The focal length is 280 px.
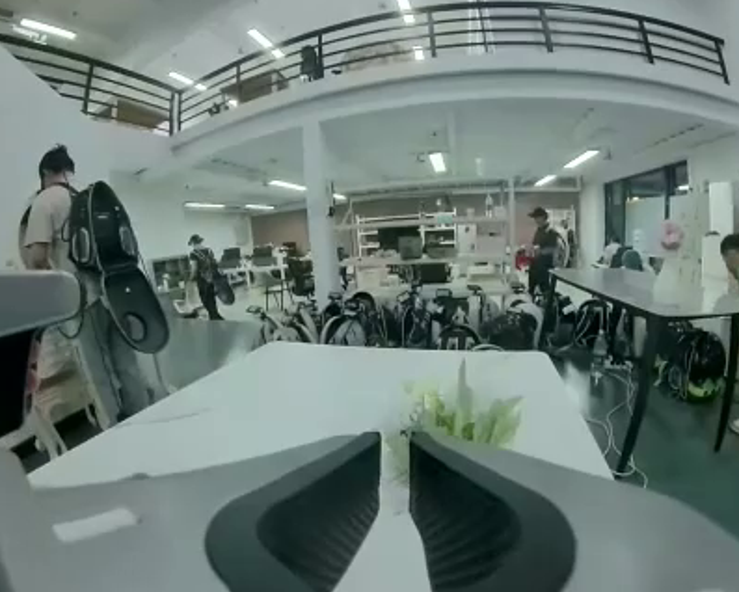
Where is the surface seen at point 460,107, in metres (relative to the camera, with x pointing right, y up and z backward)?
(0.917, 1.996, -2.528)

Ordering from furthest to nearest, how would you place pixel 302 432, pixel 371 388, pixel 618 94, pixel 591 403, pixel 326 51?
1. pixel 326 51
2. pixel 618 94
3. pixel 591 403
4. pixel 371 388
5. pixel 302 432

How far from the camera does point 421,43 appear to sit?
2506 millimetres

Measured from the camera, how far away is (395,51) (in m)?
2.570

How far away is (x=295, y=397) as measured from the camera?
473 mm

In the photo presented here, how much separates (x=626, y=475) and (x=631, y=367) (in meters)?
1.193

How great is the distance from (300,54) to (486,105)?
2.481 metres

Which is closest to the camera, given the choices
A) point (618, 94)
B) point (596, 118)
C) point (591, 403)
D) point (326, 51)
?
point (591, 403)

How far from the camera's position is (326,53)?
2883 millimetres

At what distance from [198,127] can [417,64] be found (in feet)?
9.710

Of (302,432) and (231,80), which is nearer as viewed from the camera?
(302,432)

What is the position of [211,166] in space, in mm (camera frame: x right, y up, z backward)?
(-2615, 2093, -4120)

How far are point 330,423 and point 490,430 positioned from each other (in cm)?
23.8

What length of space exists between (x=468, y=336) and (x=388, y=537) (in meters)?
1.553

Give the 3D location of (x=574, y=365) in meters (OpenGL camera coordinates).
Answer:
(1.538, -0.536, -1.771)

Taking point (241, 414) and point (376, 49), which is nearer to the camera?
point (241, 414)

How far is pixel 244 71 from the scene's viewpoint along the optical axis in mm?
3093

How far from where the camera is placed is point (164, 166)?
3.585 meters

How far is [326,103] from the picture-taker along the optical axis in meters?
2.719

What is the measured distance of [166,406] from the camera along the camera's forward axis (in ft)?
1.457

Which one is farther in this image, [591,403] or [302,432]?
[591,403]

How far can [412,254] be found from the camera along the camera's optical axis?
289.0 cm

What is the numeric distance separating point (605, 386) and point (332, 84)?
3626 millimetres
